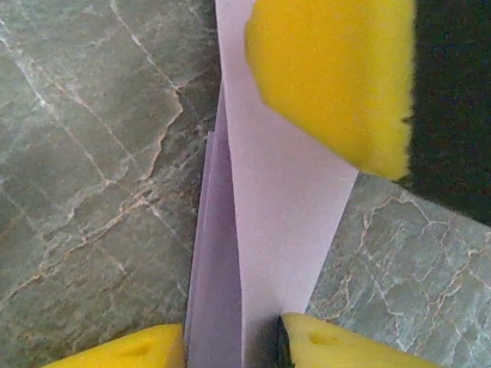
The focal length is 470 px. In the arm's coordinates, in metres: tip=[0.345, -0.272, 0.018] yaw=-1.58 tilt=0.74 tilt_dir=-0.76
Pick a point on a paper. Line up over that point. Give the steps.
Paper: pixel (290, 188)
Spot straight below the gripper: (226, 334)
Error right in the image ≈ 0.018 m
Error up in the image ≈ 0.030 m
Image right, in the arm's axes = (cos(yaw), sin(yaw)) = (cos(-1.58), sin(-1.58)) = (-0.009, -1.000)
Image up, in the arm's axes = (-sin(yaw), cos(yaw)) = (1.000, -0.009)
Move = error right × image right + error up × image up = 0.018 × (-0.009, -1.000) + 0.030 × (1.000, -0.009) = (0.030, -0.018) m
Target = tip + move = (0.345, -0.272) + (0.030, -0.018) = (0.375, -0.290) m
Distance to move = √(0.030² + (-0.018)²) = 0.035 m
Lined up already (within 0.02 m)? 0.035 ≥ 0.02, so no
